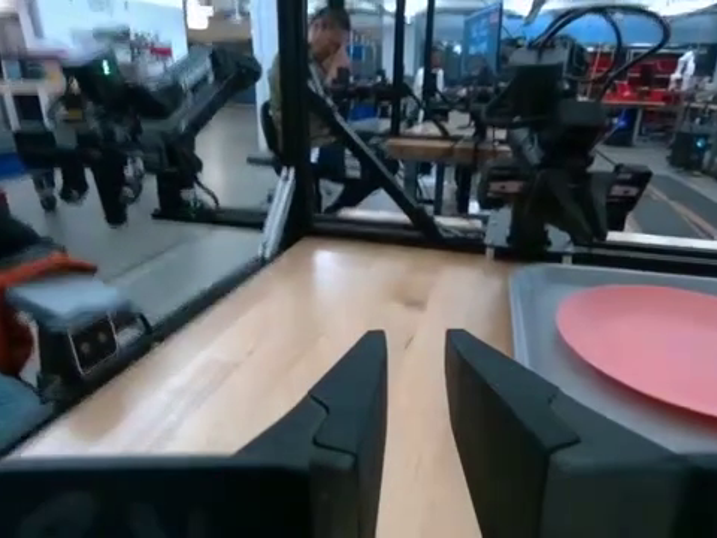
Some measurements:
Locate a person with one point. Don't guess: give skip if it isn't shown. Answer: (330, 36)
